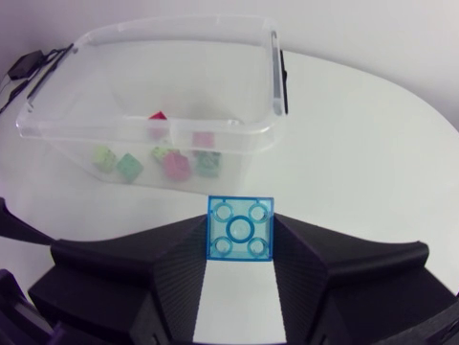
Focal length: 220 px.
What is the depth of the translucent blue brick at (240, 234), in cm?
10.2
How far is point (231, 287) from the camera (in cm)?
23.4
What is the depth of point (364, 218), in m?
0.280
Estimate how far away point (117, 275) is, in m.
0.037
